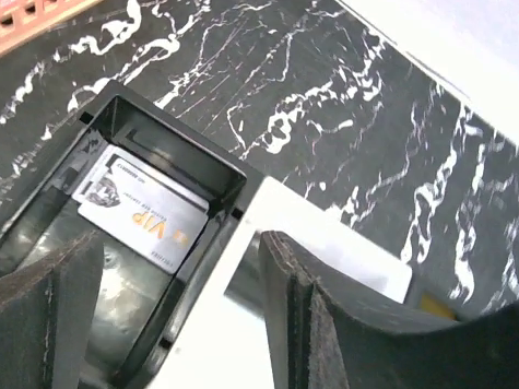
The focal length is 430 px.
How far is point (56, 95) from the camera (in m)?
0.348
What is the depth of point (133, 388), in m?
0.240
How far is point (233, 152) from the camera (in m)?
0.373
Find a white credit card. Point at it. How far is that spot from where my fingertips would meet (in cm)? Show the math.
Where the fingertips would meet: at (180, 238), depth ≈ 14.9 cm
White credit card: at (143, 208), depth ≈ 32.9 cm
Forward = object depth − fingertip depth = 32.9 − 14.9 = 18.0 cm
Right of the fingertips ≈ -3.8 cm
Down from the fingertips ≈ -0.3 cm
Total distance = √(forward² + right² + down²) = √(18.0² + (-3.8)² + (-0.3)²) = 18.4 cm
